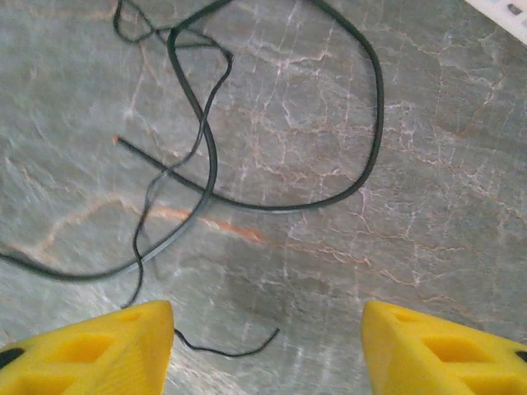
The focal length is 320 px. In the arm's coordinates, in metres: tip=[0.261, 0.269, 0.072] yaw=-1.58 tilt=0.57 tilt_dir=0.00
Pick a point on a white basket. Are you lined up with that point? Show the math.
White basket: pixel (507, 12)
Going straight down, the gripper lands at: (268, 285)
Offset right in the image ≈ 0.108 m
Offset up in the image ≈ 0.123 m
Image right, in the arm's axes = (cos(yaw), sin(yaw)) = (cos(-1.58), sin(-1.58)) = (-0.009, -1.000)
Image up, in the arm's axes = (-sin(yaw), cos(yaw)) = (1.000, -0.009)
Move = offset right × image right + offset up × image up = 0.108 × (-0.009, -1.000) + 0.123 × (1.000, -0.009) = (0.122, -0.109) m
Goal = tip + move = (0.261, 0.269) + (0.122, -0.109) = (0.383, 0.160) m
Length of the move = √(0.122² + (-0.109)²) = 0.164 m
Lined up (within 0.02 m)? 0.164 ≥ 0.02, so no
